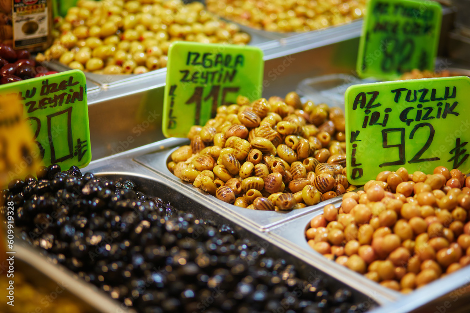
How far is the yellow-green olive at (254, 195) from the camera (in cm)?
130.6
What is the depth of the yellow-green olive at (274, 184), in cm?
130.9
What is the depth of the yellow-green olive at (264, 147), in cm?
133.0
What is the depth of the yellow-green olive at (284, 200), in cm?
128.5
